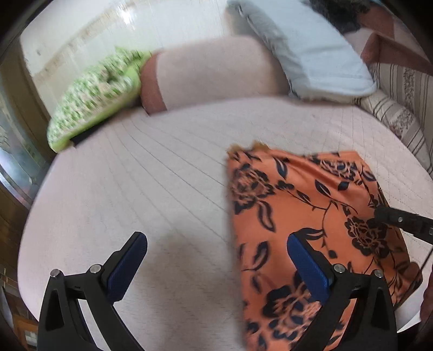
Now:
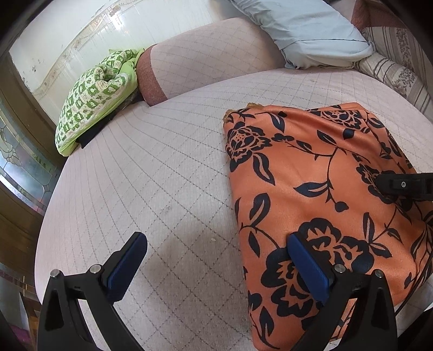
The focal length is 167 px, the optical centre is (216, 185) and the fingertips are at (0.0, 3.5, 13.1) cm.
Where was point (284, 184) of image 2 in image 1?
[284, 232]
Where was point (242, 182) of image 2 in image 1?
[246, 228]
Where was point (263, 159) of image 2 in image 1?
[267, 208]
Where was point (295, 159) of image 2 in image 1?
[295, 209]
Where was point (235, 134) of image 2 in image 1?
[241, 176]
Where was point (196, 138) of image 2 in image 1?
[197, 165]
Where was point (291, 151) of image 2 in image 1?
[292, 201]
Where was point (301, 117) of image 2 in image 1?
[302, 165]
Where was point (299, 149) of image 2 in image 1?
[299, 199]
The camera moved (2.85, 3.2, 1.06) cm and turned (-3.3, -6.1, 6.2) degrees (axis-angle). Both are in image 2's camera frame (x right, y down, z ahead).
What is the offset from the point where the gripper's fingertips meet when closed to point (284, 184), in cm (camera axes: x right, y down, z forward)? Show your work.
Same point in image 1: (284, 232)
Lens distortion: too large to triangulate
Depth ≈ 12.9 cm
Right of the camera ≈ 5.6 cm
Down from the camera ≈ -0.1 cm
Offset = (right, down, depth) - fingertips = (5.6, -0.1, 12.9) - (0.0, 3.5, 13.1) = (5.6, -3.6, -0.2) cm
Would the fingertips close on that exact spot? no
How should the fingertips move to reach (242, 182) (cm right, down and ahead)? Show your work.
Same point in image 1: (246, 228)
Lens distortion: small
Without the rotation = (246, 228) rotated by (3.3, 6.1, -6.2) degrees = (268, 214)
Shift in y = 214 - 182 = 32 px
Pixels from centre = 214 - 185 = 29 px
Depth = (focal length * move down - pixels from centre * move ahead) / shift = (167 * 3.2 - 29 * 1.06) / 32 = (534.4 - 30.74) / 32 = 503.66 / 32 = 15.7 cm
Right of the camera = (x - centre x) * depth / focal length = (242 - 216) * 15.7 / 167 = 2.4 cm
Down from the camera = (y - centre y) * depth / focal length = (182 - 185) * 15.7 / 167 = -0.3 cm
Offset = (right, down, depth) - fingertips = (2.4, -0.3, 15.7) - (0.0, 3.5, 13.1) = (2.4, -3.8, 2.6) cm
Would the fingertips close on that exact spot? no
